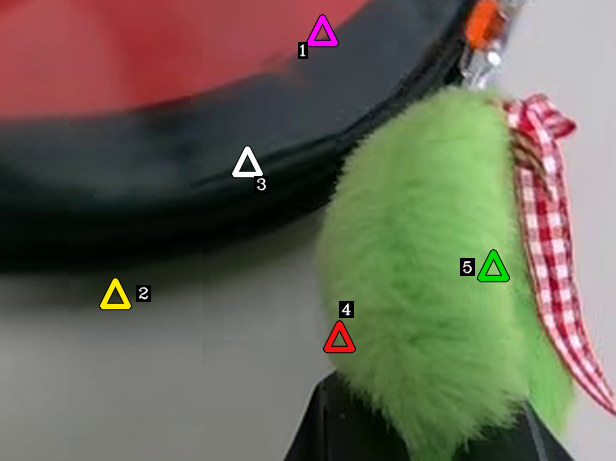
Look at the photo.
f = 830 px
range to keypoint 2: 12.8 cm.
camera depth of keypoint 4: 8.1 cm.
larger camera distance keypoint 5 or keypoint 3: Keypoint 3.
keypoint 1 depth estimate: 15.1 cm.
